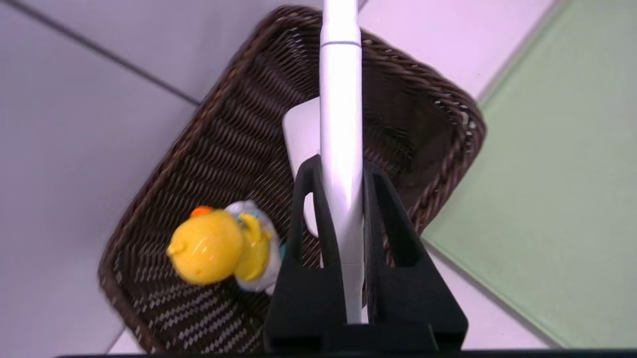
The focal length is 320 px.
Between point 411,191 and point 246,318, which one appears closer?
point 411,191

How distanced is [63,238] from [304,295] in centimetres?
25.9

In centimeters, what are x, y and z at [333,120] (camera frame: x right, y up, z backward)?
(0.7, 2.8, -14.9)

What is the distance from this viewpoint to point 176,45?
0.741ft

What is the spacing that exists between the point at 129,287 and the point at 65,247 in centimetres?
6.1

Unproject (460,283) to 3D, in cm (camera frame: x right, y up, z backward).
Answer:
(12.5, -8.9, -28.0)

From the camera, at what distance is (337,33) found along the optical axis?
15.1 cm

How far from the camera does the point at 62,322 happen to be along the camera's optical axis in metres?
0.318

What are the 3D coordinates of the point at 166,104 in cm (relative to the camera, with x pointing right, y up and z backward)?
(-11.8, 6.0, -24.8)

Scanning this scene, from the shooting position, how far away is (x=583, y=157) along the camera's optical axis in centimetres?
26.1

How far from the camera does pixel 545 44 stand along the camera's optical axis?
0.284 m

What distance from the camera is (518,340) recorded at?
0.257 m

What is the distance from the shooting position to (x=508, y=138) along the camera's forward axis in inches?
11.12

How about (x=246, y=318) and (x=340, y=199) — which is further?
(x=246, y=318)

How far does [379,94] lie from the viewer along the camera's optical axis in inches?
10.55

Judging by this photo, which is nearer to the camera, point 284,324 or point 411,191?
point 284,324

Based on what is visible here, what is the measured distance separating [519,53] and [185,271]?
33.4 centimetres

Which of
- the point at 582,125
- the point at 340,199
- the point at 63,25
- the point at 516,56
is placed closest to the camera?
the point at 340,199

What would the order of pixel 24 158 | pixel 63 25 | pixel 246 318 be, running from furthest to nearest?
pixel 246 318, pixel 24 158, pixel 63 25

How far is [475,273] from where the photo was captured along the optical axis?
27.4 centimetres

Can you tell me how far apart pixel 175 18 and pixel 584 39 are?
0.332 m

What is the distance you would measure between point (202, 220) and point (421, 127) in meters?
0.185

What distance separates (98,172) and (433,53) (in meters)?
0.320
